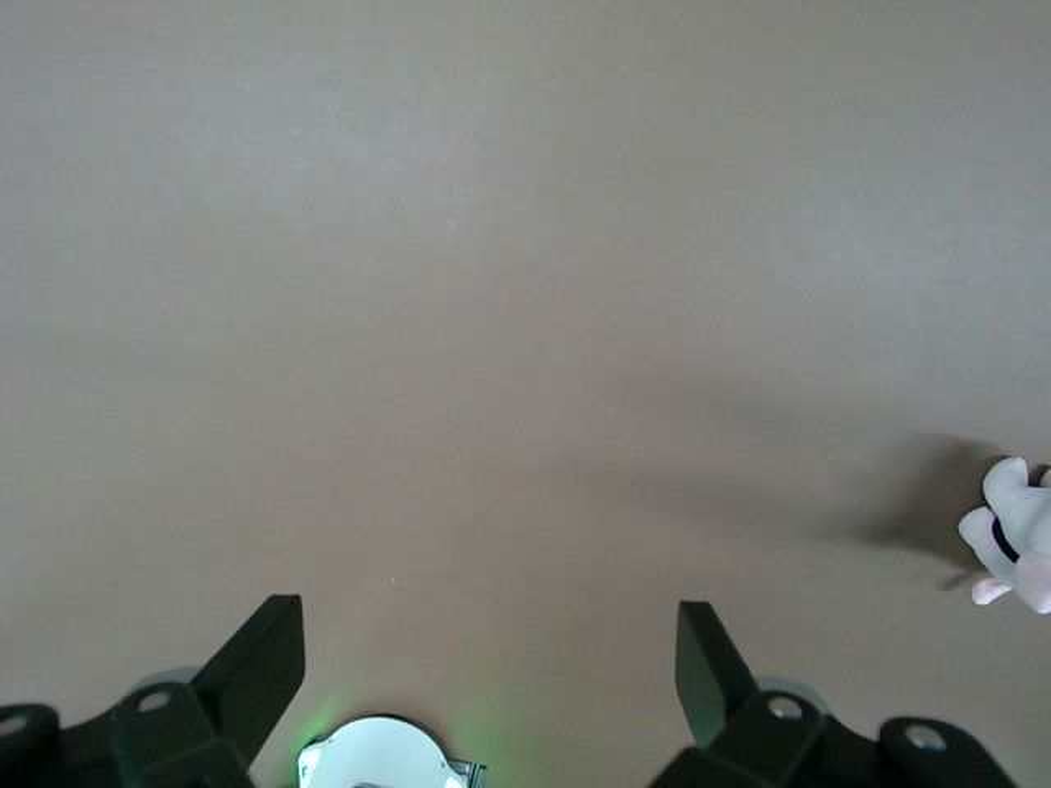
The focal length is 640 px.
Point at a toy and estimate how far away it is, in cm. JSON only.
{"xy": [1005, 532], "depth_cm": 54.4}
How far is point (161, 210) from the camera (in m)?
0.56
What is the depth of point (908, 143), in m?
0.52
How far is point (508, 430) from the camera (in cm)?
59.1
